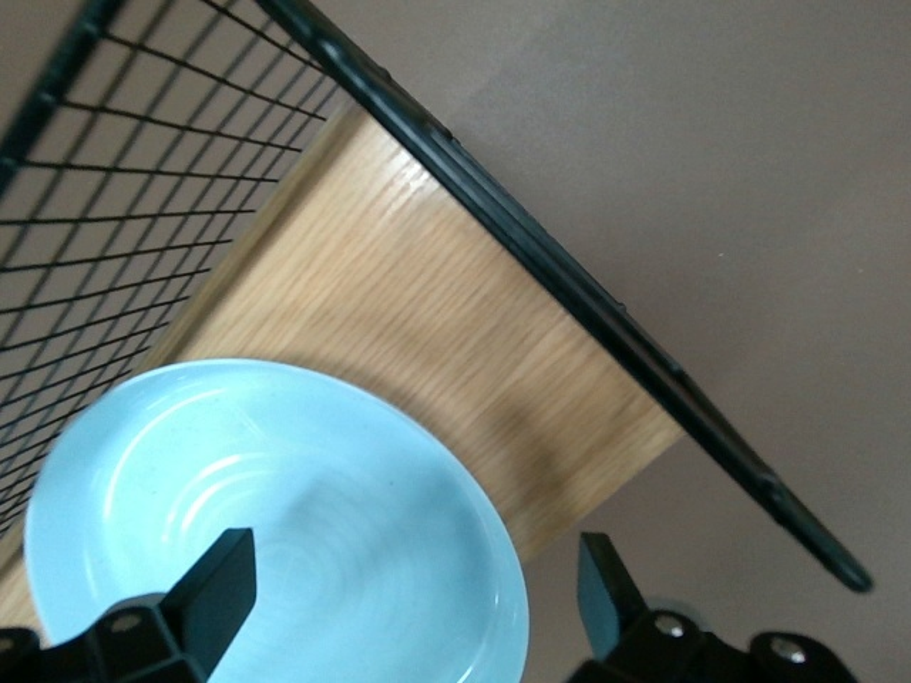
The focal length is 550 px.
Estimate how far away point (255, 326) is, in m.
0.188
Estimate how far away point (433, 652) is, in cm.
20.0
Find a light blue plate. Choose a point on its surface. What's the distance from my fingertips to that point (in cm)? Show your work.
Where the fingertips would meet: at (422, 544), depth ≈ 16.4 cm
Light blue plate: at (387, 565), depth ≈ 19.8 cm
Forward = object depth − fingertip depth = 19.8 − 16.4 = 3.4 cm
Right of the fingertips ≈ -1.5 cm
Down from the fingertips ≈ 2.0 cm
Straight-line distance = √(forward² + right² + down²) = √(3.4² + (-1.5)² + 2.0²) = 4.2 cm
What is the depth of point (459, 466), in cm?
17.9
